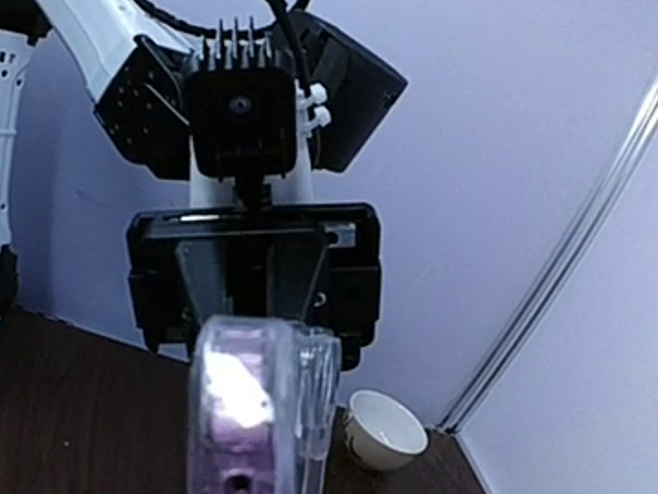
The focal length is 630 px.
the spot at (34, 439) z distance from camera (millimetres): 522
deeper of the spot at (651, 94) and the spot at (136, 235): spot at (651, 94)
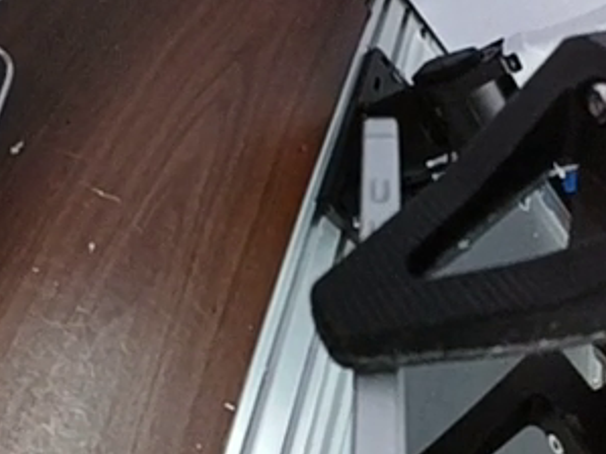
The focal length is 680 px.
the spot at (153, 17) z distance from camera (millimetres): 423
deeper of the spot at (343, 347) and the spot at (238, 80): spot at (238, 80)
